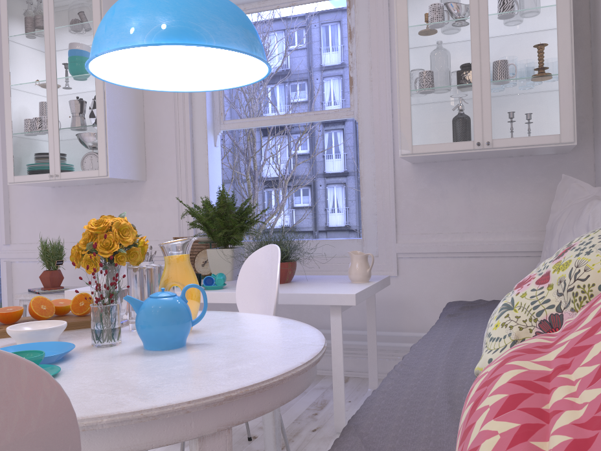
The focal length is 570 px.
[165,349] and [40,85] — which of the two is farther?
[40,85]

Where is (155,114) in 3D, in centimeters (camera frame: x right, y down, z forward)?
(-98, -75, 388)

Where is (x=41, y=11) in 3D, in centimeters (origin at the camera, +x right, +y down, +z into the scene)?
(-166, -137, 369)

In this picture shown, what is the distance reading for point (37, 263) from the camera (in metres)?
4.25

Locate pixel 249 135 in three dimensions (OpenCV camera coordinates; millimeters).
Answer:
(-463, -813, 5166)

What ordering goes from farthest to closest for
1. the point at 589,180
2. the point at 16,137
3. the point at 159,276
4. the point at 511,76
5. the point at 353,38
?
the point at 16,137
the point at 353,38
the point at 589,180
the point at 511,76
the point at 159,276

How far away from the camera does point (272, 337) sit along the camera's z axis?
1.50 m

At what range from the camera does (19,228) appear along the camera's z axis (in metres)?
4.31

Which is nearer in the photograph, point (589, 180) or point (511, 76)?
point (511, 76)

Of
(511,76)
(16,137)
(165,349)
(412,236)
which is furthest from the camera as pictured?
(16,137)

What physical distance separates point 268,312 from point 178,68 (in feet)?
3.18

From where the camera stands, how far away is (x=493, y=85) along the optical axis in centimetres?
276

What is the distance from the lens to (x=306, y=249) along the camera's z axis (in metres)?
3.57

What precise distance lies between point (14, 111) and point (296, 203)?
3.83 meters

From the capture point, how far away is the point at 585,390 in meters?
0.65

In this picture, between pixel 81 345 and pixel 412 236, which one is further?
pixel 412 236

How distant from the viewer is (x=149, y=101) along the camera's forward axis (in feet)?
12.8

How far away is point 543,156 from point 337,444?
2.40m

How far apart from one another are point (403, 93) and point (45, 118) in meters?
2.30

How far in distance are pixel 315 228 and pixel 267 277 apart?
4.79 metres

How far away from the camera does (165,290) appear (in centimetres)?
160

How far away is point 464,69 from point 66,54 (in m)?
2.44

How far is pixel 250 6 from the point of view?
3766 millimetres
